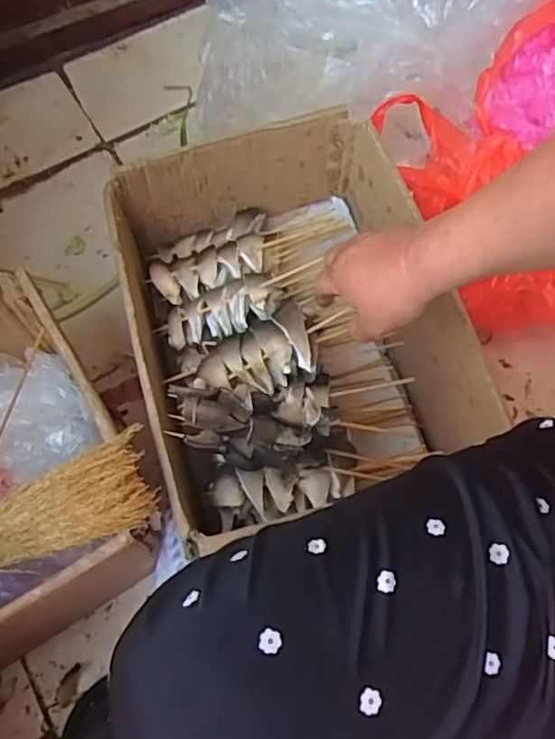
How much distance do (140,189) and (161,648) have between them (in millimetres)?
557

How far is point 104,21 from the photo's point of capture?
103.6 cm

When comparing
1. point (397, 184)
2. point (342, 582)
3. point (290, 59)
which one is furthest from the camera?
point (290, 59)

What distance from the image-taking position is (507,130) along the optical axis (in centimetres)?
84.8

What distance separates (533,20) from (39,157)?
0.733m

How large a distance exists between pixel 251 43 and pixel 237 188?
1.029 feet

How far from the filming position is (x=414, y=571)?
0.796 ft

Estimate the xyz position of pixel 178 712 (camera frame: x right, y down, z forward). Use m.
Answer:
(-0.033, 0.115, 0.205)

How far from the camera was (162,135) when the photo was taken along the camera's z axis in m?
0.985

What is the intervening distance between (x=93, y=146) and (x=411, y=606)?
919 millimetres

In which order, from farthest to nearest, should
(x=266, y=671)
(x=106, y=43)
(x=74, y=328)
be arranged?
(x=106, y=43) → (x=74, y=328) → (x=266, y=671)

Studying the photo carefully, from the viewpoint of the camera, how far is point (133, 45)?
1.045 m

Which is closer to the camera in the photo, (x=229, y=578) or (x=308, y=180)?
(x=229, y=578)

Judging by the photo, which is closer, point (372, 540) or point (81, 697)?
point (372, 540)

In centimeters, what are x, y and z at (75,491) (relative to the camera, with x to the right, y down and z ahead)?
(-15.9, 9.6, 48.1)

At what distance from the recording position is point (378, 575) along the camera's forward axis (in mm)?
240

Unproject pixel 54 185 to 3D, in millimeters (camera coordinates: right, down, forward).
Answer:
(-340, -280, 935)

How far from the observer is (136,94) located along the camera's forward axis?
3.315 feet

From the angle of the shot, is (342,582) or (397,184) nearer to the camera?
(342,582)

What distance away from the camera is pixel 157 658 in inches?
8.44

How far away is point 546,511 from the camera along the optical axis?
0.275 m

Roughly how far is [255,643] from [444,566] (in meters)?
0.082

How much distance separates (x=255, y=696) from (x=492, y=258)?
0.989 feet
